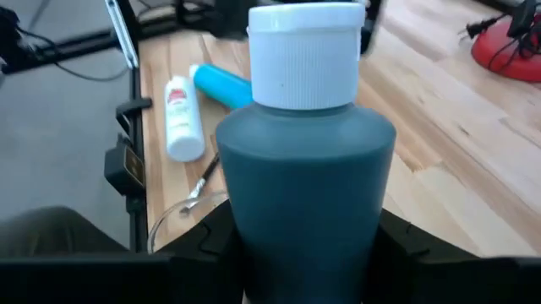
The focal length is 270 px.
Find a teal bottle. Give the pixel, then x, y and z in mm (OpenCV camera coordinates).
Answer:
(305, 186), at (8, 7, 60)

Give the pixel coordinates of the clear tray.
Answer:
(173, 221)

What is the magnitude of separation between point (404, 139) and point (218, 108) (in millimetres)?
282

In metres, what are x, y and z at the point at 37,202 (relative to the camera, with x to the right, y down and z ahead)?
(-1.215, 0.254, 1.420)

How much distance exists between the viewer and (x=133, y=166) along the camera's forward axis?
0.336m

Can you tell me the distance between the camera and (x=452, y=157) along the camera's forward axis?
0.341m

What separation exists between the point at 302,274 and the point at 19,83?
3053mm

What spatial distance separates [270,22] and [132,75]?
1.879 ft

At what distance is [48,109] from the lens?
1955mm

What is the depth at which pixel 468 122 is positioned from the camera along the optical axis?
0.375 meters

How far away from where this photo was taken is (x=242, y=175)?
0.065 m

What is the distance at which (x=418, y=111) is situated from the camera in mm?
397

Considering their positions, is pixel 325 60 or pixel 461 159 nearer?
pixel 325 60

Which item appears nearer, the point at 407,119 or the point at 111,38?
the point at 407,119

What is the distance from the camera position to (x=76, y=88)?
2098 millimetres

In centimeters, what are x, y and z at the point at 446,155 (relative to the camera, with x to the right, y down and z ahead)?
(22.1, 0.3, 34.3)

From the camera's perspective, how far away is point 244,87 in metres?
0.402

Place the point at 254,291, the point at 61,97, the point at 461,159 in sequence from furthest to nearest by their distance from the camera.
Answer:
1. the point at 61,97
2. the point at 461,159
3. the point at 254,291

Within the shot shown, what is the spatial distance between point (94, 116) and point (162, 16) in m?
1.484
